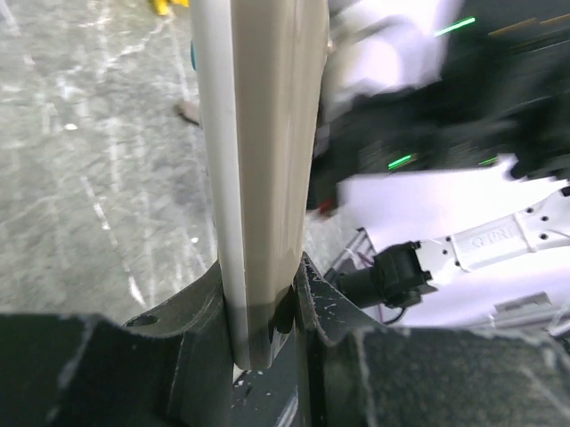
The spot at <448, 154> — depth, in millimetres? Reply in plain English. Seen from the camera, the spot at <448, 154> lies at a depth of 221 millimetres.
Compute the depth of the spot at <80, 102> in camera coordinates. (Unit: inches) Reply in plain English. The spot at <80, 102> is at a depth of 11.4 inches.
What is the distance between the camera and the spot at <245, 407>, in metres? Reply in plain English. From where the picture was taken, the spot at <245, 407> is about 0.315 metres away.
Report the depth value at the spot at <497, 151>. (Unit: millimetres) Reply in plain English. The camera is separated from the spot at <497, 151> by 220 millimetres.
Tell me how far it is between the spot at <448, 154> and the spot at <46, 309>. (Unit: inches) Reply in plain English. distance from the spot at <448, 154> to the spot at <46, 309> is roughly 10.6 inches
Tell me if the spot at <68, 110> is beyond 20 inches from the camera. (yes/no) No
